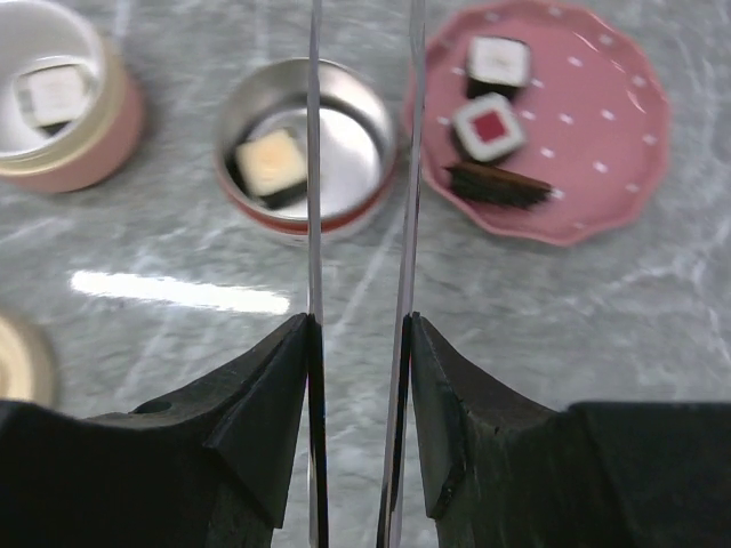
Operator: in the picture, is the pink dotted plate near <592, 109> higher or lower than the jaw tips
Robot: higher
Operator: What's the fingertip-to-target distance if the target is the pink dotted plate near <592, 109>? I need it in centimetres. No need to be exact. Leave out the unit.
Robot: 29
